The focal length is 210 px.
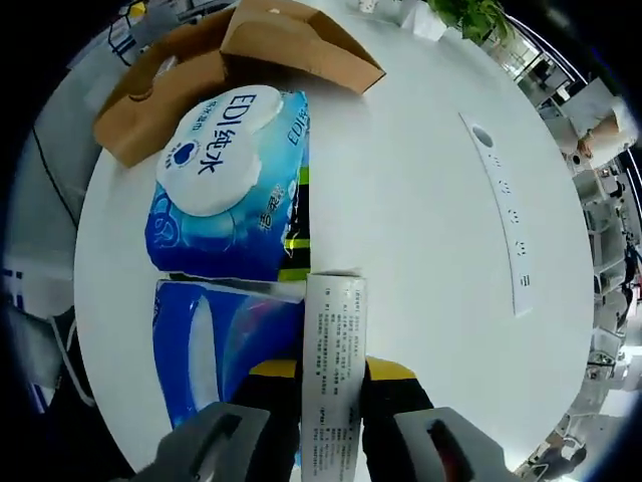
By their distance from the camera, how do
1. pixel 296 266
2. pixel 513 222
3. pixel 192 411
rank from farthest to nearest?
pixel 513 222 > pixel 296 266 > pixel 192 411

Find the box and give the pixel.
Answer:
(251, 45)

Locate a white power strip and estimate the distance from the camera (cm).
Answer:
[502,201], 19.9 cm

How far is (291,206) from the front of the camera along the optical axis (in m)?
0.141

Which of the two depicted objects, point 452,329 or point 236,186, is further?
point 452,329

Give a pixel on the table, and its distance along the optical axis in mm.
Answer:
(420, 201), 178 mm

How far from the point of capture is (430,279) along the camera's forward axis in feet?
0.550

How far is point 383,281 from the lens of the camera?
0.531 feet

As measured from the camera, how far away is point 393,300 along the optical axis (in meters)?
0.160

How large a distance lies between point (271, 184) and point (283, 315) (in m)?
0.073

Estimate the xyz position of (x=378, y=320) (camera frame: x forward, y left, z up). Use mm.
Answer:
(157, -36, -48)

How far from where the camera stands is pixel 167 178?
3.50 inches

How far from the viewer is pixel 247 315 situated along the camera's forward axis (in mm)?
94

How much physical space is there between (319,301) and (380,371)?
45mm

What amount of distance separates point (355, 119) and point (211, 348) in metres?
0.229

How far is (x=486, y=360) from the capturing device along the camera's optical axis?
0.164 meters

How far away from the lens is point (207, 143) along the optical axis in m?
0.094

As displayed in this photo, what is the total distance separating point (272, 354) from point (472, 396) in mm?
218

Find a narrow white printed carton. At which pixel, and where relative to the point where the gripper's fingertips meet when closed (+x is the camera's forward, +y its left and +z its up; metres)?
[334, 340], offset (-0.045, 0.010, 0.022)

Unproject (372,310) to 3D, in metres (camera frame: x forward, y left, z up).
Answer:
(0.157, -0.031, -0.040)
